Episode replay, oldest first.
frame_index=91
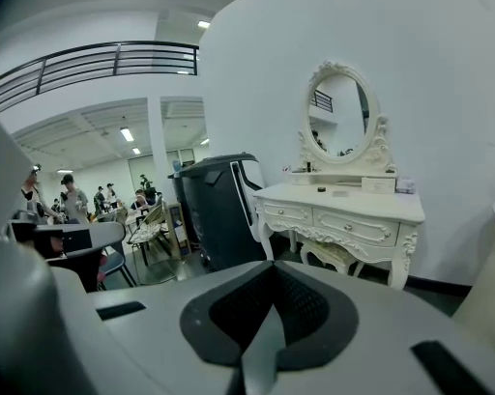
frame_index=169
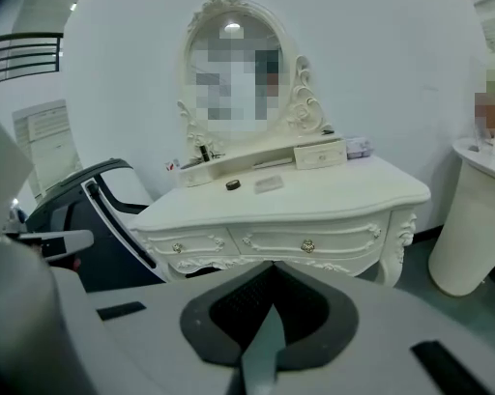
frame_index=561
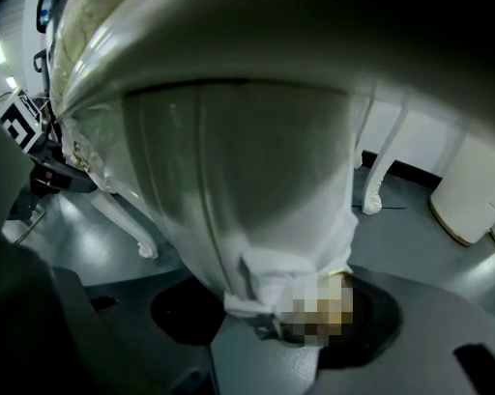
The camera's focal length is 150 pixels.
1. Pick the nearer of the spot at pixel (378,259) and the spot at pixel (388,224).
spot at pixel (378,259)
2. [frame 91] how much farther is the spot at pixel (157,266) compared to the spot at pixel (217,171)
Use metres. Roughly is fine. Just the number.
0.6
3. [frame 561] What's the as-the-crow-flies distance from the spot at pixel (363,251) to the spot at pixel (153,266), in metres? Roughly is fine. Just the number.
0.7
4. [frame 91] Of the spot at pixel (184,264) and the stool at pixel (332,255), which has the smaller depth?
stool at pixel (332,255)
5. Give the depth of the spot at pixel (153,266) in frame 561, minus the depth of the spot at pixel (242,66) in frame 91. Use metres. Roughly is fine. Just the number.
-0.9
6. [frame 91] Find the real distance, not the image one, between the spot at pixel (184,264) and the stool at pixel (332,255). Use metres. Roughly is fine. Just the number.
1.6
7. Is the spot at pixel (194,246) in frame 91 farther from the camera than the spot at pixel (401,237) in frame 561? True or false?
True.
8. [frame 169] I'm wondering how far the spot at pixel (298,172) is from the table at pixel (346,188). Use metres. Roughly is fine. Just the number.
0.2
